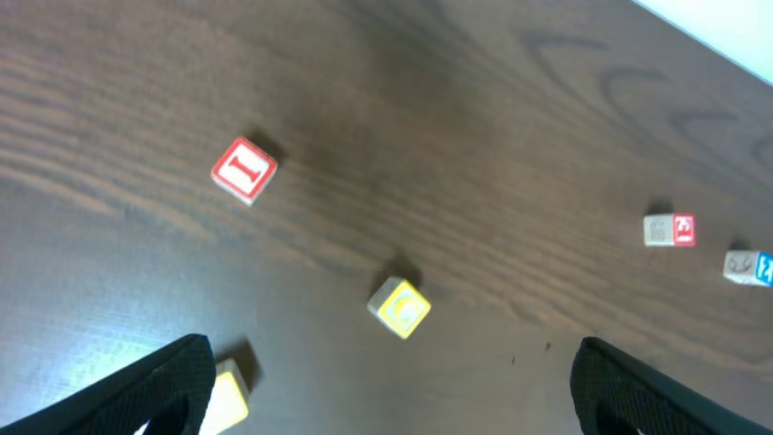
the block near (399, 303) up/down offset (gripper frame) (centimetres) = 10.2 down
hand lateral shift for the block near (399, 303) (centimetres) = 0.7 to the right
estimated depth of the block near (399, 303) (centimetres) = 27.3
